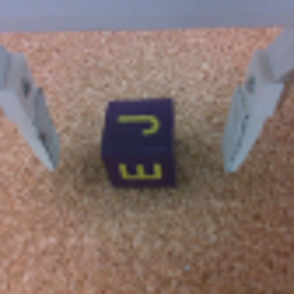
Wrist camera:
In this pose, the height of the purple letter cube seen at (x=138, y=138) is 3.6 cm.
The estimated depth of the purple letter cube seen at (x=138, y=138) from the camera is 17.9 cm.
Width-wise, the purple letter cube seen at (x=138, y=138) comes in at 3.4 cm.
